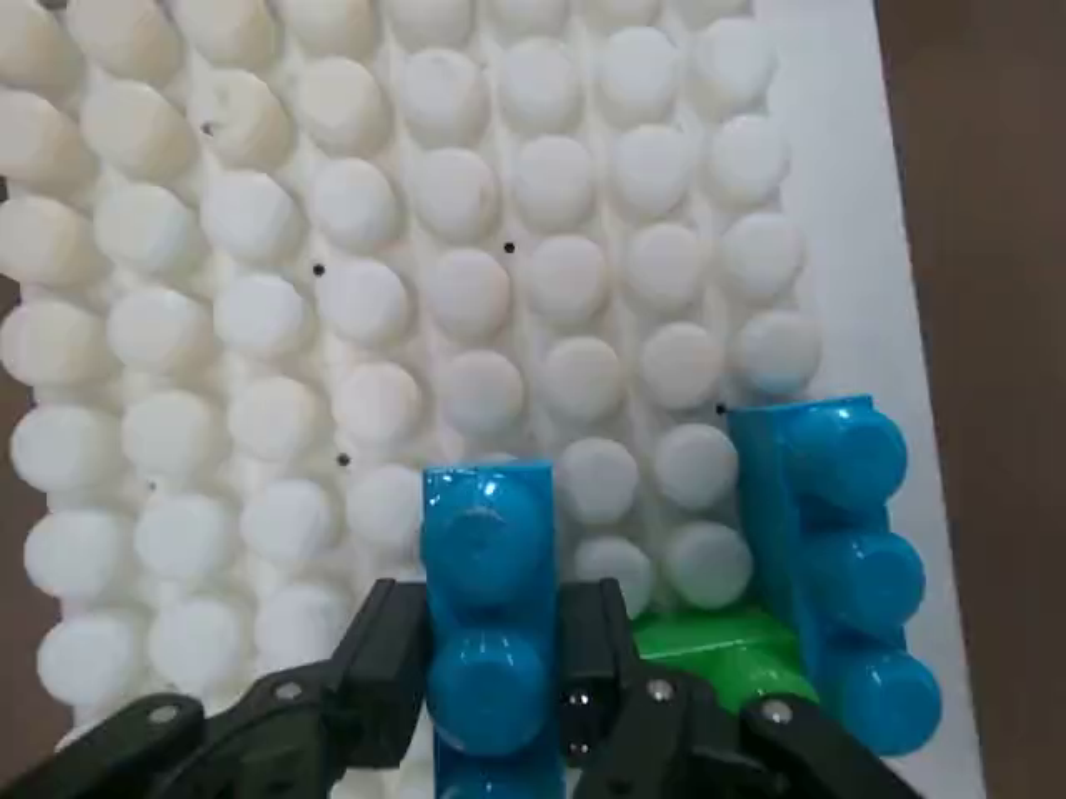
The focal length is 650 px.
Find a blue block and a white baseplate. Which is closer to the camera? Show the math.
Blue block: pixel (823, 465), depth ≈ 16.6 cm
White baseplate: pixel (390, 237), depth ≈ 19.9 cm
Comparison: 16.6 < 19.9
Answer: blue block
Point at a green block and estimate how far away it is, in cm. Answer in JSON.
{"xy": [742, 650], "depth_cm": 17.7}
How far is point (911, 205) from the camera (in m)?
0.24
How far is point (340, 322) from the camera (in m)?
0.20
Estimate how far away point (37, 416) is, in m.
0.19
